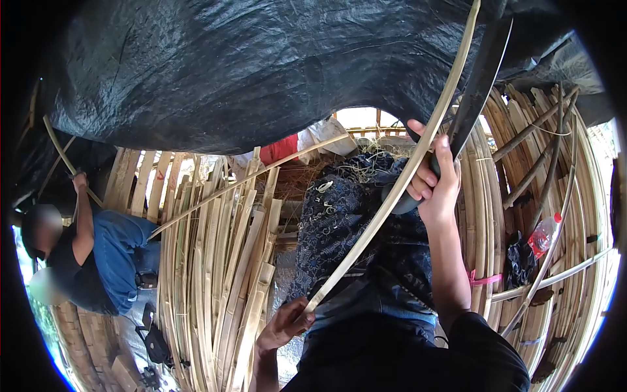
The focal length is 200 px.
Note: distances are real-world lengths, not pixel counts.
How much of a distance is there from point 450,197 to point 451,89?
154 mm

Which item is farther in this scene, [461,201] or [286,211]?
[286,211]

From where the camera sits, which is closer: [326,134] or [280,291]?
[280,291]

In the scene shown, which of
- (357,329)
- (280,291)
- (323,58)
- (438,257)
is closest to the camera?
(438,257)

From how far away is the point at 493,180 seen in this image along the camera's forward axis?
0.440 meters

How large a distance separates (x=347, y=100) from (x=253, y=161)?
42.5cm

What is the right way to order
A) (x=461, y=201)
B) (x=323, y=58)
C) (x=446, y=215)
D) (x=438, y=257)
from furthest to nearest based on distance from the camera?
(x=461, y=201) > (x=323, y=58) > (x=438, y=257) > (x=446, y=215)

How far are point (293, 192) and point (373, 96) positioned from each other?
0.664 m

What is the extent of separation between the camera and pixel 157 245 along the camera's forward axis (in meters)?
0.670

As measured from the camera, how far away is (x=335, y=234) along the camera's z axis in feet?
1.646

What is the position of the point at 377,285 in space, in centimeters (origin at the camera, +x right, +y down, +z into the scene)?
(14.6, 20.6, 45.3)

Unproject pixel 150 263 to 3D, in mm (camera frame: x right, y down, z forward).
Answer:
(-770, 279, 642)

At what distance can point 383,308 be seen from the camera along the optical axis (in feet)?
1.249

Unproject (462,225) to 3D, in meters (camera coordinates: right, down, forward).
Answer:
(0.417, 0.068, 0.473)

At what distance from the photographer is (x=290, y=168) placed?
3.936ft

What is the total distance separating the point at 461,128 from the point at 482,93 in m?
0.064

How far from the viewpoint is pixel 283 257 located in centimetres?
61.1

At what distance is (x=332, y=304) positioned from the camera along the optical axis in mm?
428

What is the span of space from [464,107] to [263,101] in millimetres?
522

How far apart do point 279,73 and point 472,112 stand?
456 millimetres

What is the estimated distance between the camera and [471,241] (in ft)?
1.423

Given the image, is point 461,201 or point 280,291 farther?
point 280,291

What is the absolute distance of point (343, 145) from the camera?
1079mm
